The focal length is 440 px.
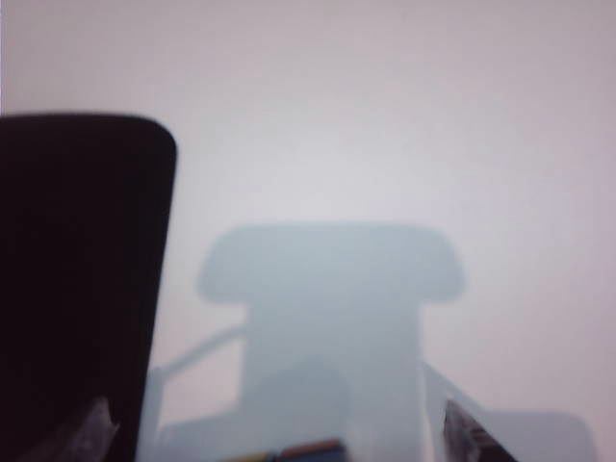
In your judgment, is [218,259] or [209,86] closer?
[218,259]

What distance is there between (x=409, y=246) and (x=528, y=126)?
68 millimetres

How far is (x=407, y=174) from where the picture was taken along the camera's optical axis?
160mm

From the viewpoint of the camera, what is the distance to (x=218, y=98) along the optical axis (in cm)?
17.3

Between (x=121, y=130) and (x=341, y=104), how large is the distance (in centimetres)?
8.4

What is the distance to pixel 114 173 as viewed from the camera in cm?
16.0

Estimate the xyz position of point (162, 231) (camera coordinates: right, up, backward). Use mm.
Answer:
(-52, -1, -152)

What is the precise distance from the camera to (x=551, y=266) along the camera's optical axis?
14.8 centimetres

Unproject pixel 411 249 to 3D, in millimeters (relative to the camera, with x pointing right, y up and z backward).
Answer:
(34, -7, -150)

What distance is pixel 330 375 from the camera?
0.448 feet

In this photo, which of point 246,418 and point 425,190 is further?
point 425,190

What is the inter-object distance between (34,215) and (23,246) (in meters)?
0.012

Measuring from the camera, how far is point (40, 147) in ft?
0.538

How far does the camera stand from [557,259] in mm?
149

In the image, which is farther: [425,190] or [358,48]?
[358,48]

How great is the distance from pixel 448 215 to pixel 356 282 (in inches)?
1.61

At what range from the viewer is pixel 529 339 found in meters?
0.140
